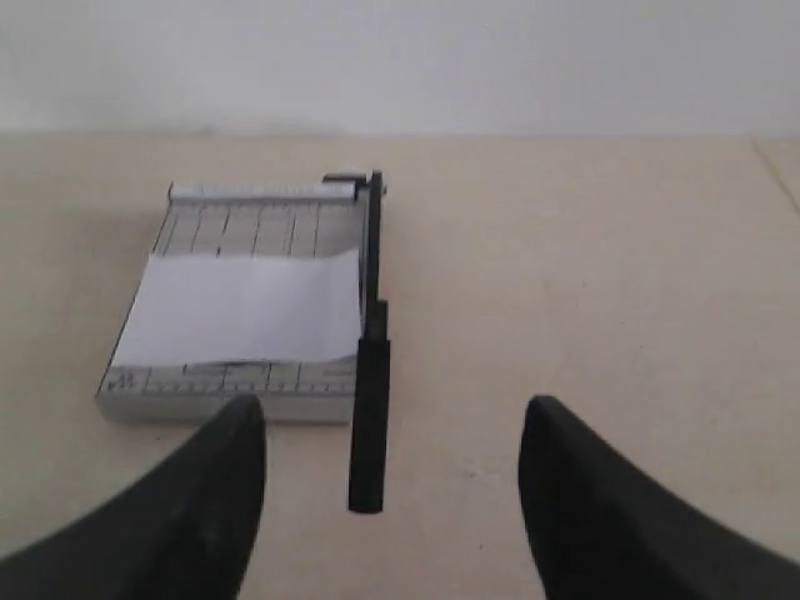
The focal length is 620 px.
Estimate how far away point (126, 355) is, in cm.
43.1
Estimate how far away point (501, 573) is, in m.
0.369
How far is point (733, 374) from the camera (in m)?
0.461
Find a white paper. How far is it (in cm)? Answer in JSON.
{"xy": [204, 309], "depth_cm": 45.9}
